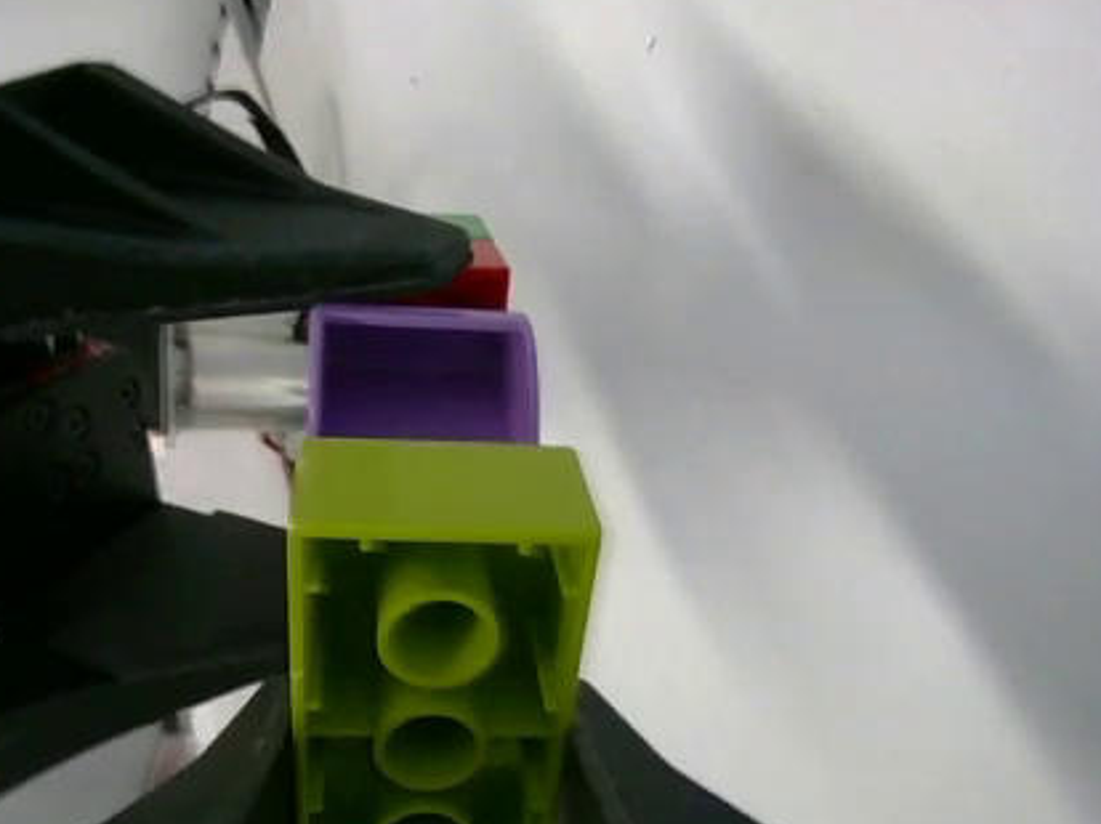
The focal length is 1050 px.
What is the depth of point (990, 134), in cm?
22.8
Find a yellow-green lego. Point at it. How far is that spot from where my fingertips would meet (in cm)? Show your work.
Where the fingertips would meet: pixel (430, 702), depth ≈ 14.9 cm
Yellow-green lego: pixel (440, 556), depth ≈ 10.9 cm
Ahead = object depth - fingertip depth = 10.9 - 14.9 = -4.0 cm
Right of the fingertips ≈ 0.2 cm
Down from the fingertips ≈ -2.1 cm
Total distance = √(ahead² + right² + down²) = √((-4.0)² + 0.2² + (-2.1)²) = 4.5 cm
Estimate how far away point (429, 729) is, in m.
0.125
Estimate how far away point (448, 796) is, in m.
0.127
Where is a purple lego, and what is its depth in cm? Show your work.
Location: (397, 370)
Opposite edges: (311, 370), (534, 377)
Apparent span = √((534 - 311)² + (377 - 370)²) = 223 px
Real span ≈ 3.1 cm
Depth = focal length · real span / apparent span = 1050 · 3.1 / 223 = 14.6 cm
